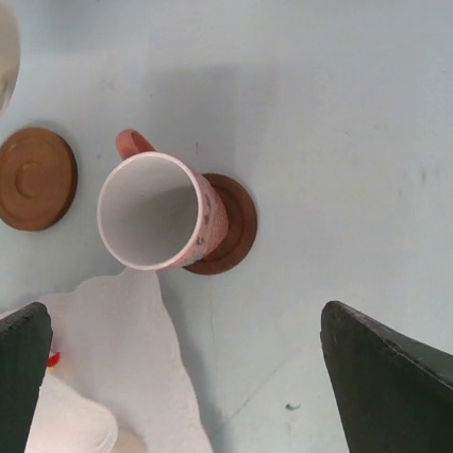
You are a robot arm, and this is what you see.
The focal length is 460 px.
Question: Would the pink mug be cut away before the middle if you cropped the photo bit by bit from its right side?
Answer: No.

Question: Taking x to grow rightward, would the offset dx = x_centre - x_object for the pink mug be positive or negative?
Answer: Positive.

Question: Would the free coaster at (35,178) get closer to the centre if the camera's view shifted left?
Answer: Yes.

